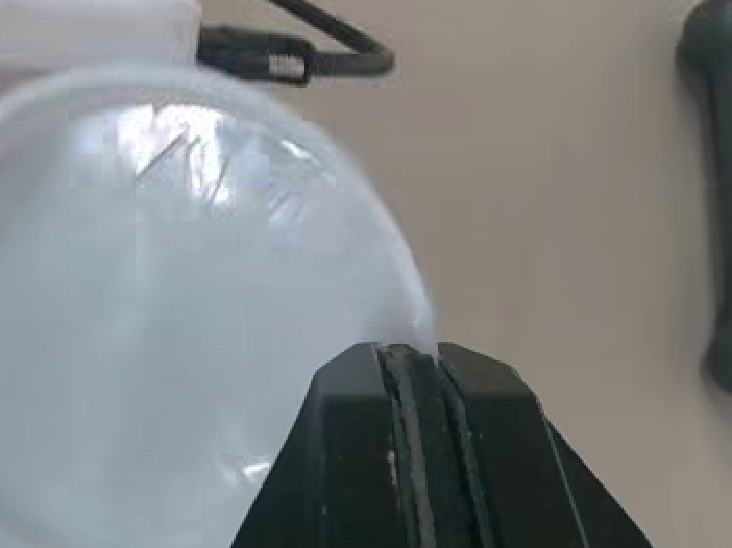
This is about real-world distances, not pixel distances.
distance between the spot at column 222, row 355 and the spot at column 84, row 326: 1.8 centimetres
straight-line distance the spot at column 489, row 484 to the spot at column 407, row 494: 0.7 centimetres
camera proximity the spot at column 676, row 165 vs the spot at column 222, row 355: the spot at column 222, row 355
real distance the spot at column 676, row 165 to the spot at column 263, row 407: 36.6 centimetres
